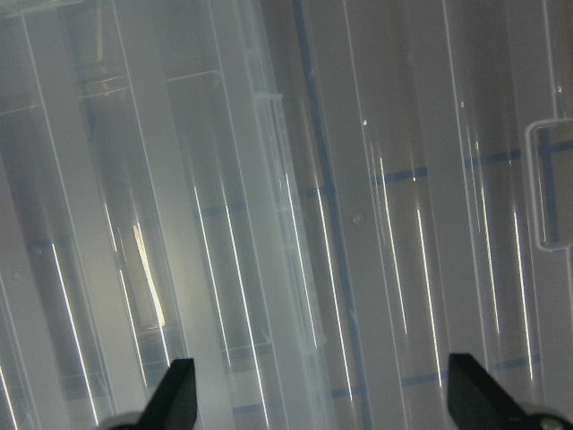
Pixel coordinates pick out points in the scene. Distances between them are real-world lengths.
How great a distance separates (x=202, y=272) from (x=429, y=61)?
33.1 centimetres

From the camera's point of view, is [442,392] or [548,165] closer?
[548,165]

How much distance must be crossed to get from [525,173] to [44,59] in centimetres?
52.7

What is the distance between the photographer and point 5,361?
1.596ft

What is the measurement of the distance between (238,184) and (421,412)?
13.41 inches

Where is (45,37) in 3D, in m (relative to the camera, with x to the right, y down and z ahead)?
(-0.255, -0.186, 0.434)

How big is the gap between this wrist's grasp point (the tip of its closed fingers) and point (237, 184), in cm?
30.9

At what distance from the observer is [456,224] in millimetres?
458

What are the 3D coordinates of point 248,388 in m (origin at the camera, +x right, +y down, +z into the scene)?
(-0.046, 0.200, 0.480)

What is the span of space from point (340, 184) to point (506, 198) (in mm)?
181

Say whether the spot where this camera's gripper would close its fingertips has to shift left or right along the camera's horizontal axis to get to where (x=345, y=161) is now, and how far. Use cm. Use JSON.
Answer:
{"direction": "right", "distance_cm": 5.0}

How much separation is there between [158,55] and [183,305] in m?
0.268

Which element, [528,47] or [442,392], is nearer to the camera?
[528,47]

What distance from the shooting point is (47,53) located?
436 mm

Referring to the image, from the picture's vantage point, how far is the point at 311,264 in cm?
46.4

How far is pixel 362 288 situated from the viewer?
0.469 metres

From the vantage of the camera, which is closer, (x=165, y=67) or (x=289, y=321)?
(x=165, y=67)

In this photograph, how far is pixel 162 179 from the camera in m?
0.442

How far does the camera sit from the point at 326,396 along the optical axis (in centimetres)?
48.6

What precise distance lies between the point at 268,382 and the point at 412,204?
25.9 centimetres

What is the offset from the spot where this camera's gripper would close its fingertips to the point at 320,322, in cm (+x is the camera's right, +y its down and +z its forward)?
(2.5, 6.4, 31.4)

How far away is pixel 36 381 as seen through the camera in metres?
0.489

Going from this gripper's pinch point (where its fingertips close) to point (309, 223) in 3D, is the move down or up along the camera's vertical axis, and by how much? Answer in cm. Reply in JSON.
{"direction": "up", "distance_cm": 4.8}

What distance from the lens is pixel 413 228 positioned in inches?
18.10

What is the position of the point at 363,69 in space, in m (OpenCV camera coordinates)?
(0.078, -0.153, 0.438)
